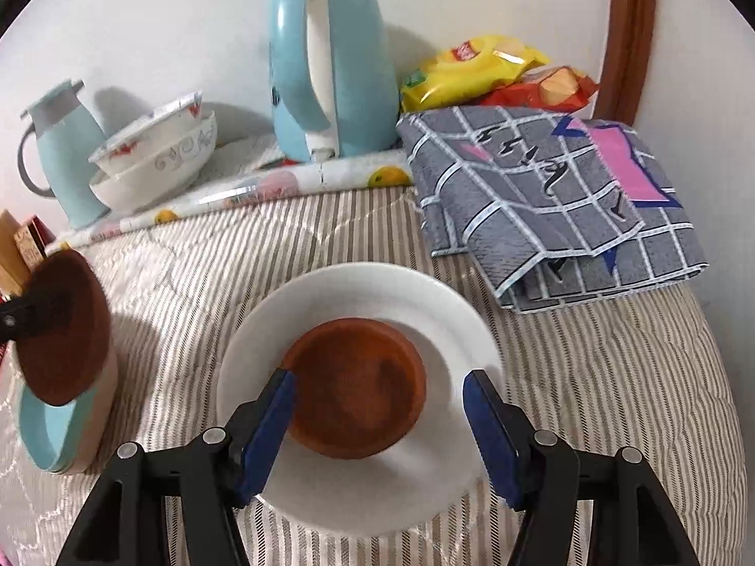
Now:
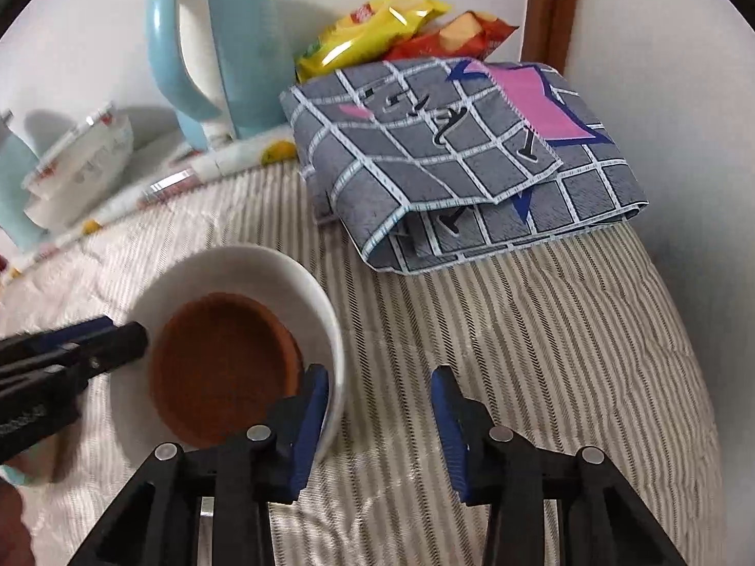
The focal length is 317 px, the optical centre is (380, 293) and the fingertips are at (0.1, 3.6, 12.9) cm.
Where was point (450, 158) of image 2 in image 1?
[557, 210]
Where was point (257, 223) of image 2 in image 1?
[366, 245]
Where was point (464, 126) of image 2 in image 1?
[566, 180]
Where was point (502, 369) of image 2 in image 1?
[593, 404]
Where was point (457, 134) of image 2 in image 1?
[561, 187]
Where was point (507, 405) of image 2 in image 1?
[596, 436]
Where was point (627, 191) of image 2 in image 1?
[693, 253]
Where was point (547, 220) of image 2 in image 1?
[628, 275]
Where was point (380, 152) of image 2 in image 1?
[508, 196]
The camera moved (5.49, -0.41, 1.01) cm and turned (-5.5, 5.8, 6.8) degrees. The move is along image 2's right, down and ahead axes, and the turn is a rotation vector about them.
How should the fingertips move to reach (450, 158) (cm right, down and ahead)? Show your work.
Same point in image 1: (557, 210)
Lens distortion: too large to triangulate
Estimated depth ≈ 20.0 cm
Right of the camera ≈ 4.8 cm
Down from the camera ≈ -9.2 cm
Offset = (right, down, depth) - fingertips = (4.8, -9.2, 20.0) - (0.1, 3.6, 12.9) = (4.7, -12.8, 7.1) cm
Between the fingers? no
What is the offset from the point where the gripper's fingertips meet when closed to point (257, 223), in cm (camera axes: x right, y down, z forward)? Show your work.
Same point in image 1: (366, 245)
Lens distortion: too large to triangulate
Estimated depth ≈ 22.9 cm
Right of the camera ≈ -9.5 cm
Down from the camera ≈ -5.4 cm
Offset = (right, down, depth) - fingertips = (-9.5, -5.4, 22.9) - (0.1, 3.6, 12.9) = (-9.6, -9.0, 10.0) cm
Between the fingers? no
